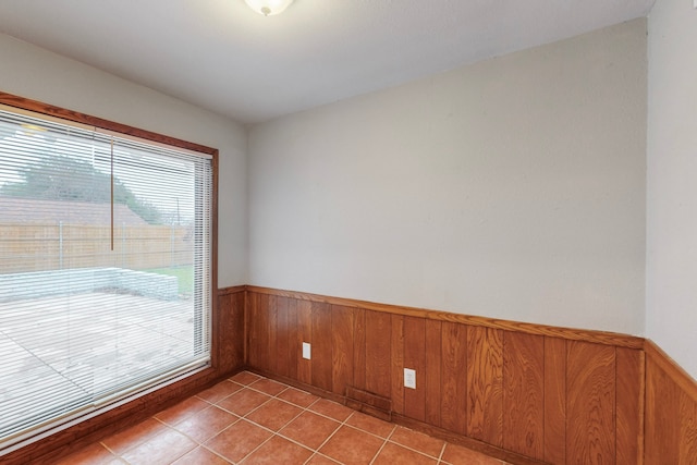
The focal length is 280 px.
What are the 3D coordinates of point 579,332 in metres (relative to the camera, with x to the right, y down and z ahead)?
(1.21, 0.53, 1.48)

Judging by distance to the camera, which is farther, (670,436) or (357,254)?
(357,254)

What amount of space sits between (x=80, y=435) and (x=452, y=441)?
2.30 metres

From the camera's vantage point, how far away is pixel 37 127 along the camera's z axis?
1617mm

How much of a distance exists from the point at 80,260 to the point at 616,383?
3.13 meters

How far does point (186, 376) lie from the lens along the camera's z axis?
2.31 m

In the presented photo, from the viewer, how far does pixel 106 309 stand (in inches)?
74.8

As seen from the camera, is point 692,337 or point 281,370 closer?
point 692,337

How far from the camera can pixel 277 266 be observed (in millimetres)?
2611

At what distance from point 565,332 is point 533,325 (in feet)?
0.48

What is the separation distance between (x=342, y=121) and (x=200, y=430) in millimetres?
2423

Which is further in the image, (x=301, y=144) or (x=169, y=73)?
(x=301, y=144)

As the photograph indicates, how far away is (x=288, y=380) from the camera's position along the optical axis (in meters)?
2.50

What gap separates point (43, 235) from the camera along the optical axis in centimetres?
164

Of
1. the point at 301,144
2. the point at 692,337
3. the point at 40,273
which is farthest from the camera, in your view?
the point at 301,144

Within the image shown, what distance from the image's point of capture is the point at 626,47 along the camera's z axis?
4.56 feet

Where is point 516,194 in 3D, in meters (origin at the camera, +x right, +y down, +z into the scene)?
(0.97, -0.22, 1.62)

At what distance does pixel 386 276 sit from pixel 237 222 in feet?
5.11

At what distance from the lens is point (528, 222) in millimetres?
1592

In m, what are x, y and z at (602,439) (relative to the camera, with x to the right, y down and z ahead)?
(1.29, 1.05, 1.44)

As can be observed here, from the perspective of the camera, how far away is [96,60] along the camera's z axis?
1.74 meters

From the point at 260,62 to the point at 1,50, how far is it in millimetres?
1320

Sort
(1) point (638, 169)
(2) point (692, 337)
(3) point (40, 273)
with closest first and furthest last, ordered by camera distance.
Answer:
(2) point (692, 337), (1) point (638, 169), (3) point (40, 273)
